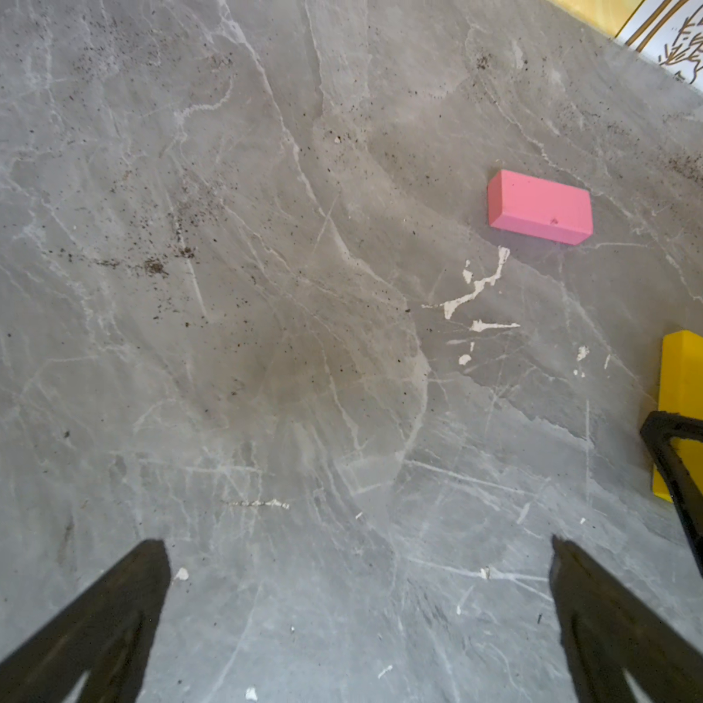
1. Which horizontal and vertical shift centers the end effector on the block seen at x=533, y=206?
10.5 cm right and 5.0 cm up in the gripper frame.
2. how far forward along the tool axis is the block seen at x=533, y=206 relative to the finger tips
17.3 cm along the approach axis.
